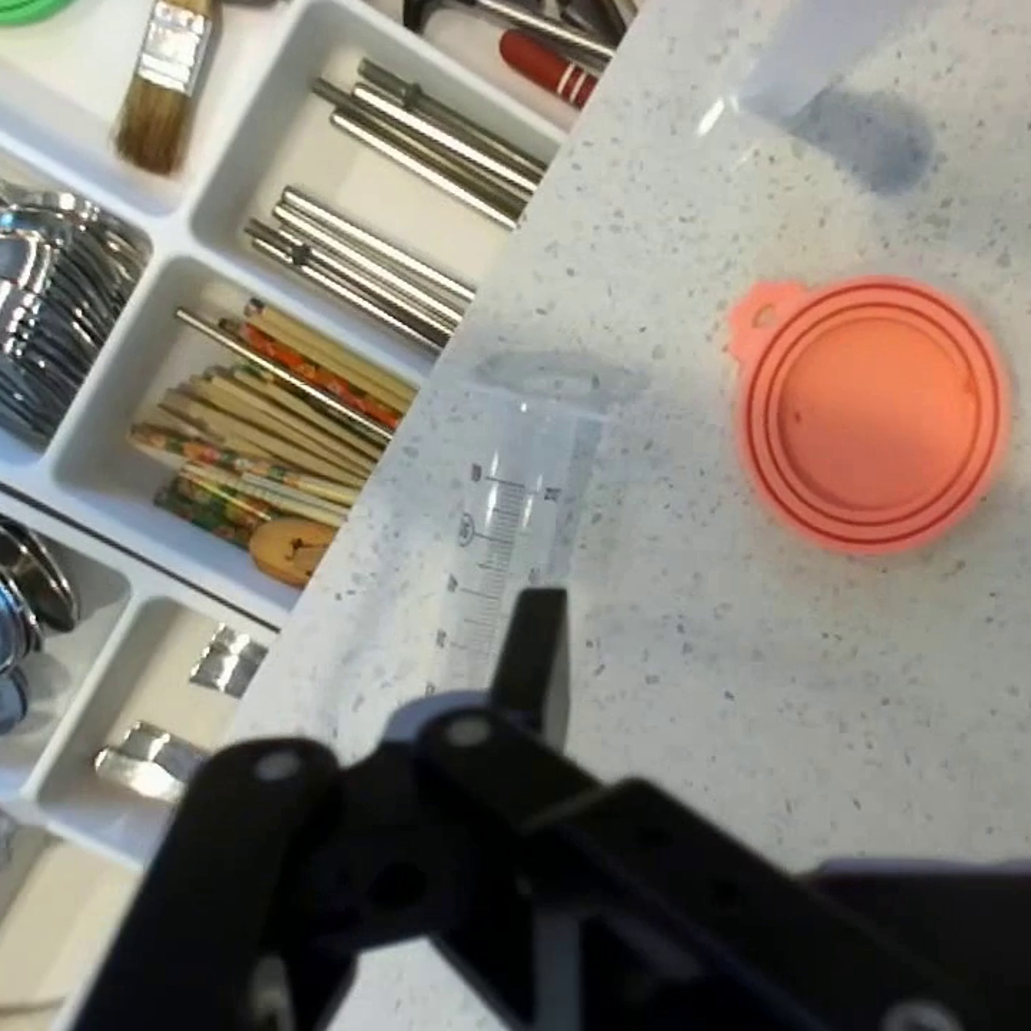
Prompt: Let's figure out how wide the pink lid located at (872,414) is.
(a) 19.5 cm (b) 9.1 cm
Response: (b) 9.1 cm

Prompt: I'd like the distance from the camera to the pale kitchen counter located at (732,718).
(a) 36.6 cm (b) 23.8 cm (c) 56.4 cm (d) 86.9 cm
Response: (a) 36.6 cm

